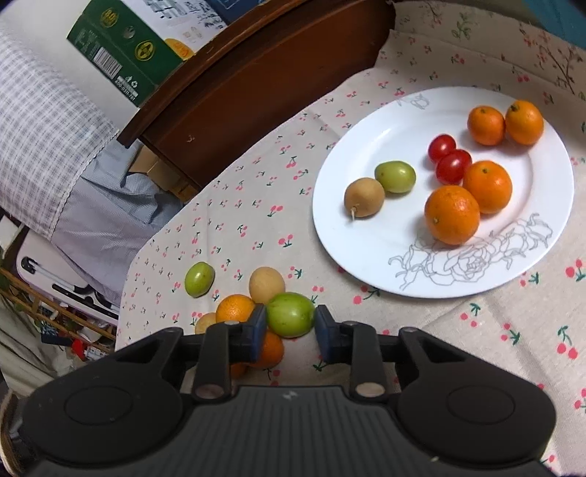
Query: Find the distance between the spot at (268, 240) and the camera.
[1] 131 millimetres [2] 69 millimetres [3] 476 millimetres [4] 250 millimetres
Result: [4] 250 millimetres
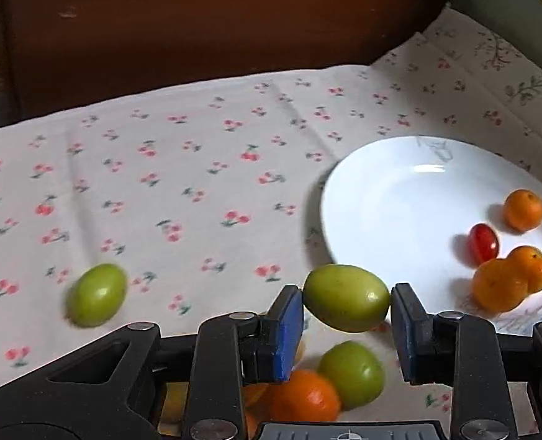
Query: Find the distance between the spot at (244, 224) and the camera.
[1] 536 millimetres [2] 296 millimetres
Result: [2] 296 millimetres
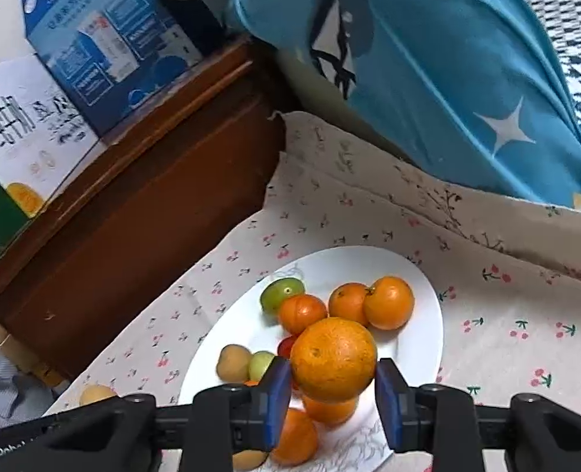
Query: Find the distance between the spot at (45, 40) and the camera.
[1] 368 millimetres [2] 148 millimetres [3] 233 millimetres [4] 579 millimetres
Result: [4] 579 millimetres
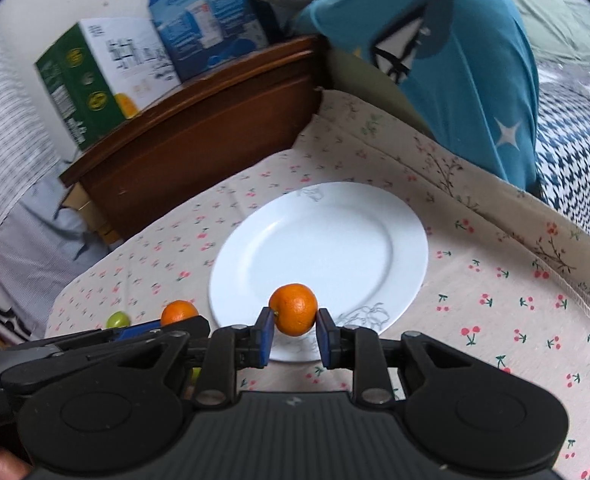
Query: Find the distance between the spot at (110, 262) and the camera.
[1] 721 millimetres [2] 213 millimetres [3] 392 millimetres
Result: [3] 392 millimetres
